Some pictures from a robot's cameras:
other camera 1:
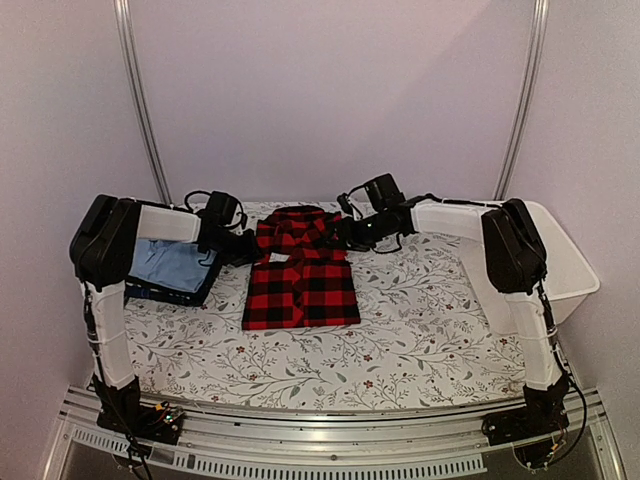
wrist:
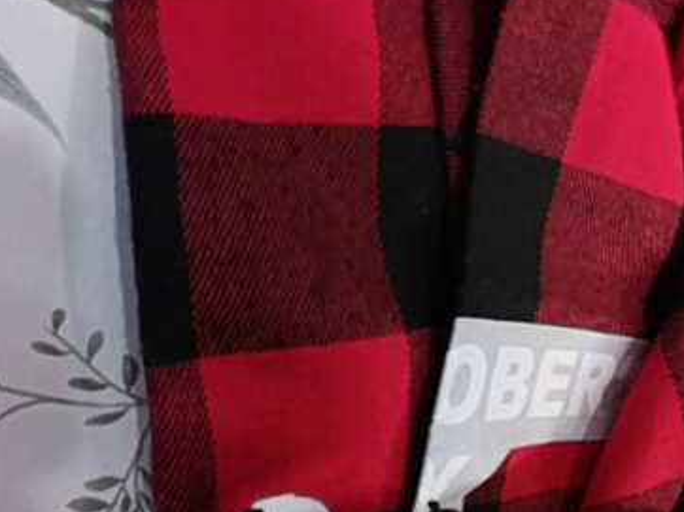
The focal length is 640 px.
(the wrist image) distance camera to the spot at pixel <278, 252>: 4.1 inches
